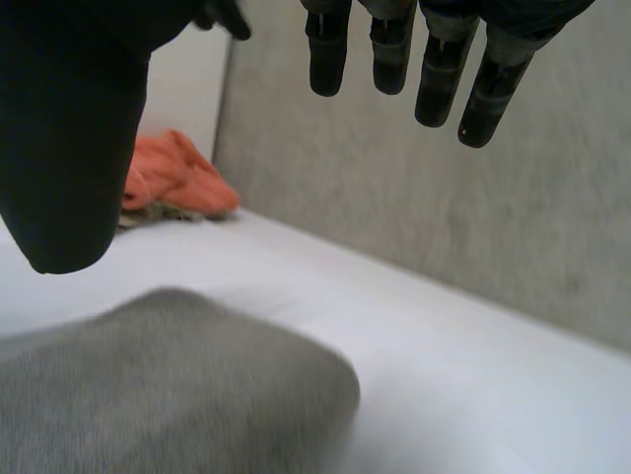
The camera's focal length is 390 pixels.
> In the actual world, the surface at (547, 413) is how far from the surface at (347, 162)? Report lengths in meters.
0.526 meters.
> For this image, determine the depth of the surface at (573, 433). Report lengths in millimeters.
324 millimeters.
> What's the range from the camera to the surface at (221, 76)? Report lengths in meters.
0.893 meters.
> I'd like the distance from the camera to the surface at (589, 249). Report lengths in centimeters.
54.5 centimeters.
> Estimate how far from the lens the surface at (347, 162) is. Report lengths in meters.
0.753 meters.
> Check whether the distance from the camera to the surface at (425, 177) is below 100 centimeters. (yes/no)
Yes.
